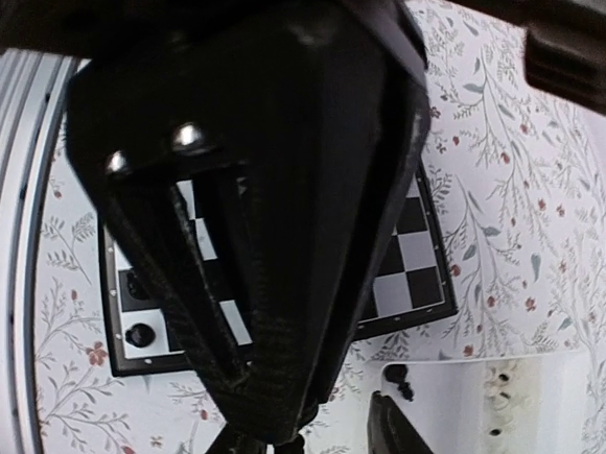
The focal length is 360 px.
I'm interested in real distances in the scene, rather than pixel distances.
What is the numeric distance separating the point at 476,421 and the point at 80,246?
14.95 inches

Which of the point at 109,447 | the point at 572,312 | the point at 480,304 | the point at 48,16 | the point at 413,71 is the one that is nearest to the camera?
the point at 48,16

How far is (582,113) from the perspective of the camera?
1.484 ft

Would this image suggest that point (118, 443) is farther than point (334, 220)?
Yes

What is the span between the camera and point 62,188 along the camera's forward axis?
25.5 centimetres

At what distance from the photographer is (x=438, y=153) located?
1.130 feet

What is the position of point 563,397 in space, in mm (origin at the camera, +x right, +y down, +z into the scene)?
(295, 193, 297)

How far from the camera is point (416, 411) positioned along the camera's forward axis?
26.6cm

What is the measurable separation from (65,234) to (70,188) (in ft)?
0.132

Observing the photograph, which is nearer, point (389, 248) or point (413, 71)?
point (413, 71)

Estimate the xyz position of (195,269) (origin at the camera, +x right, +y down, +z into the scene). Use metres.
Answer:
(-0.023, 0.009, 0.072)

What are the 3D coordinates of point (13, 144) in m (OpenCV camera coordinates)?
(-0.273, -0.078, 0.253)

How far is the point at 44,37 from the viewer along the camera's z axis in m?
0.039

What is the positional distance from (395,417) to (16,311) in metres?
0.293

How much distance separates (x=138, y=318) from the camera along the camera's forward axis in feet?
0.753

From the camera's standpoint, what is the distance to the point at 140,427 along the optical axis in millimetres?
221

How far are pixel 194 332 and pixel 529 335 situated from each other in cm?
36.9

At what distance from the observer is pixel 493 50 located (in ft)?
1.407

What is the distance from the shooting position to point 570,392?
28.9cm

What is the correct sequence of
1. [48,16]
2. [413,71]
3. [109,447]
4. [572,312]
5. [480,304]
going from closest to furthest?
[48,16]
[413,71]
[109,447]
[480,304]
[572,312]

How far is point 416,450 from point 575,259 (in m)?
0.430
